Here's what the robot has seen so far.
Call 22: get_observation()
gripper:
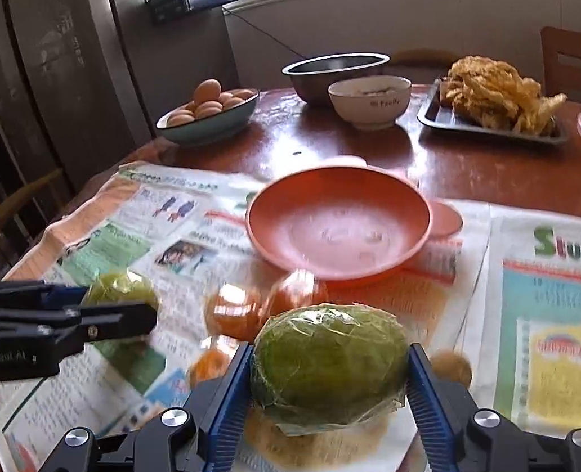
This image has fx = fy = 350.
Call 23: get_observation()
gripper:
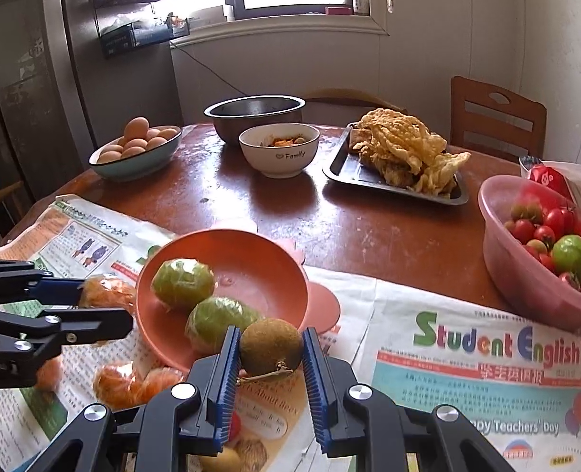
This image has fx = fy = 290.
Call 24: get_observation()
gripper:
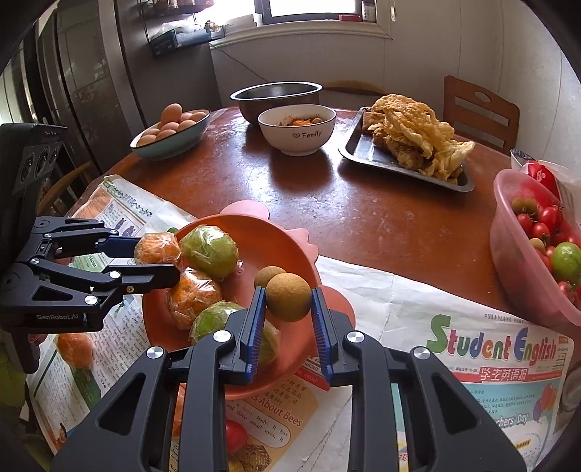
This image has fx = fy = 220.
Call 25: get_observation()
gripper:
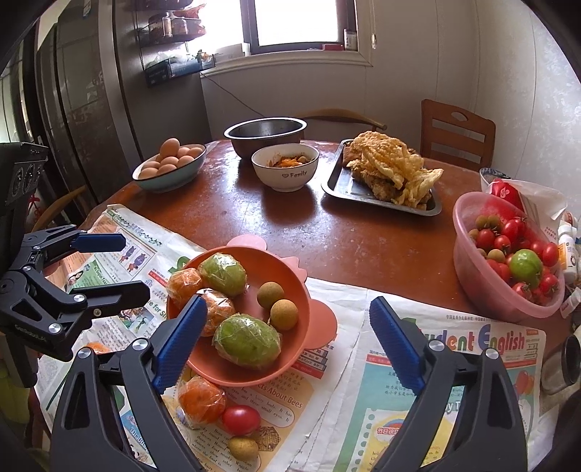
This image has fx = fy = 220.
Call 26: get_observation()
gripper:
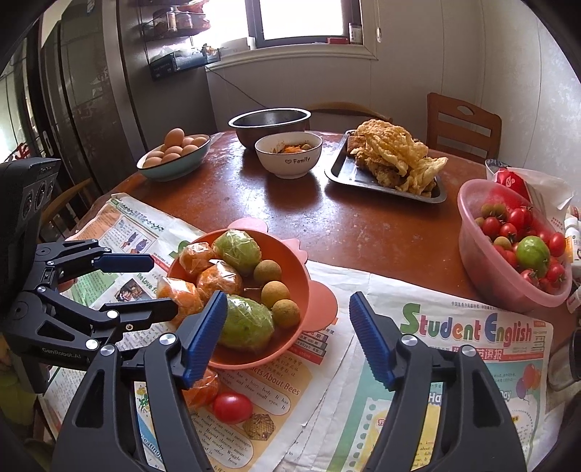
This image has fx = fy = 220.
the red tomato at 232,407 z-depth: 0.120 meters
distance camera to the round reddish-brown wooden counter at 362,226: 0.277 meters
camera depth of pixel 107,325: 0.089 meters
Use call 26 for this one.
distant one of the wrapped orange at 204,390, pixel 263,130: Pixel 263,130
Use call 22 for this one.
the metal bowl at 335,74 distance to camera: 0.494 meters
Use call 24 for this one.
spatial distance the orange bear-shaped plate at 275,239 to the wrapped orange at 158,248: 0.095 meters
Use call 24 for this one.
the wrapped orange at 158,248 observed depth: 0.146 meters
